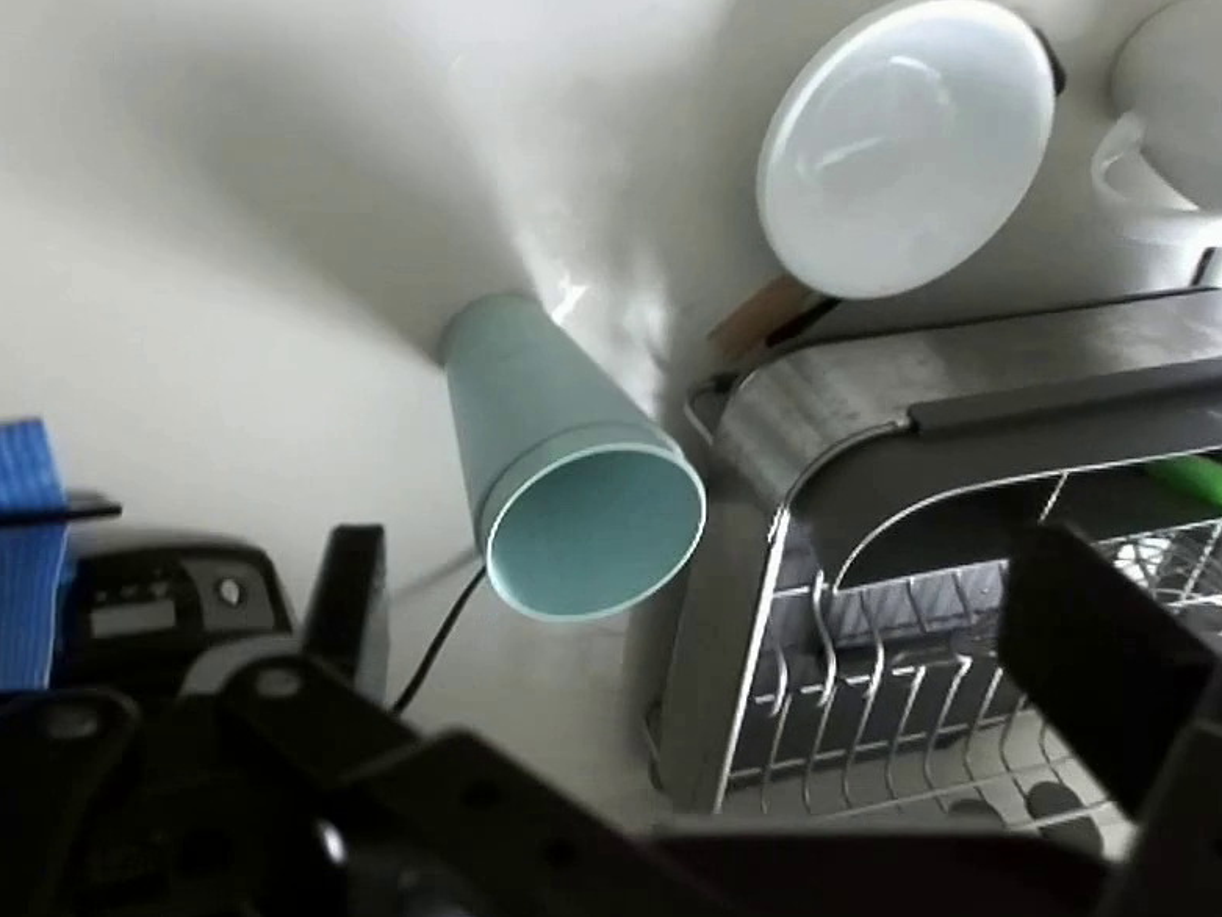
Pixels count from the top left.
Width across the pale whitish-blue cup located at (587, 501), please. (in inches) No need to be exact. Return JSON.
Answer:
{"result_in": 3}
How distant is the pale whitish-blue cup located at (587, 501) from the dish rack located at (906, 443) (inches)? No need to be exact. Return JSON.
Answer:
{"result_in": 5}
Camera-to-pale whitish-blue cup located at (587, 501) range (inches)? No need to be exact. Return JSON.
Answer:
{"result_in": 19}
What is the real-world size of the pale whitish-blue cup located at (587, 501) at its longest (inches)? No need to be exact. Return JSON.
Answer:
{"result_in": 5}
